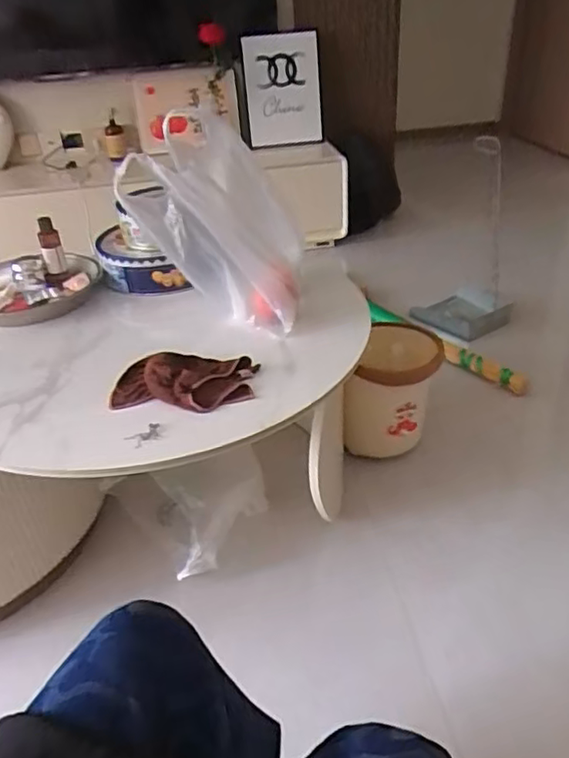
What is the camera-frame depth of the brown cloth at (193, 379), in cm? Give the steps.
Edge pixels: (112, 390), (254, 396)
Physical span parallel to the image plane ≈ 21.6 cm
Apparent span = √((254 − 112)² + (396 − 390)²) = 142 px
Focal length ≈ 600 px
Depth = focal length × physical span / apparent span = 600 × 21.6 / 142 = 91.3 cm
